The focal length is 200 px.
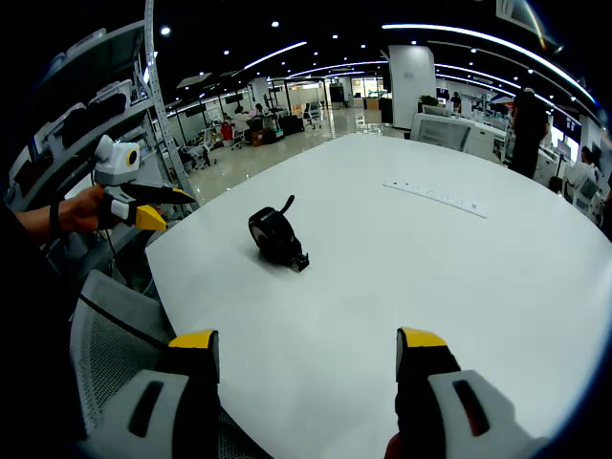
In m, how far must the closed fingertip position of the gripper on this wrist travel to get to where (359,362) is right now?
0.12

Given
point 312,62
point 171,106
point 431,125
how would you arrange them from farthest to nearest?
point 312,62
point 171,106
point 431,125

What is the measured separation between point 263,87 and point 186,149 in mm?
3146

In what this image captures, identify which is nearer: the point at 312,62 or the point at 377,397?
the point at 377,397

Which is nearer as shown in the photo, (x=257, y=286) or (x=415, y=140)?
(x=257, y=286)

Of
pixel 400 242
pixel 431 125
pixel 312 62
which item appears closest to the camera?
pixel 400 242

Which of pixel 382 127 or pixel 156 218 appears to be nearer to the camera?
pixel 156 218

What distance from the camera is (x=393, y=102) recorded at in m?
4.17

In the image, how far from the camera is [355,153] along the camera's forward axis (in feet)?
2.42

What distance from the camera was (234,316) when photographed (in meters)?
0.27

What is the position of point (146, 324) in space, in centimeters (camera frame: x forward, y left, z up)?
(23.6, 27.8, -15.0)

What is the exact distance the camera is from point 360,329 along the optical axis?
0.23 meters

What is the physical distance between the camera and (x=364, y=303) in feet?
0.84

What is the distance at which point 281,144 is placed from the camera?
13.108 ft

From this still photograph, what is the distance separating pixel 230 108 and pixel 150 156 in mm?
5536

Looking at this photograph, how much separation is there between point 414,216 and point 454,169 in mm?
389

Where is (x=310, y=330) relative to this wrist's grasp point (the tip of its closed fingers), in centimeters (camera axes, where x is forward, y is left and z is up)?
(11.3, 0.3, -5.8)

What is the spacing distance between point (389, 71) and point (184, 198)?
591.5 cm

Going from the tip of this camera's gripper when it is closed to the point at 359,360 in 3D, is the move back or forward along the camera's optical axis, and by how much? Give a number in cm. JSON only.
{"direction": "forward", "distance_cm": 7.2}

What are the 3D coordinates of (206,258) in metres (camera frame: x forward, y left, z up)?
(0.378, 0.214, -0.045)

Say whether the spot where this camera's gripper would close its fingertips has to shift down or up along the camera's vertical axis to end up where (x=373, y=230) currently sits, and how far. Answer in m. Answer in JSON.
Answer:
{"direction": "up", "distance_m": 0.073}

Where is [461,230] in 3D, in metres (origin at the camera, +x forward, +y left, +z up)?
(0.328, -0.308, 0.012)

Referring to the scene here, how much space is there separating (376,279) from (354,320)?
7.5 centimetres

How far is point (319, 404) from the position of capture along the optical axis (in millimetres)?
163

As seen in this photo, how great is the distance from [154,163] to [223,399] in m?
1.21

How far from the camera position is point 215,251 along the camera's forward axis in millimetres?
390

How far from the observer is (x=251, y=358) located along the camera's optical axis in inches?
8.46
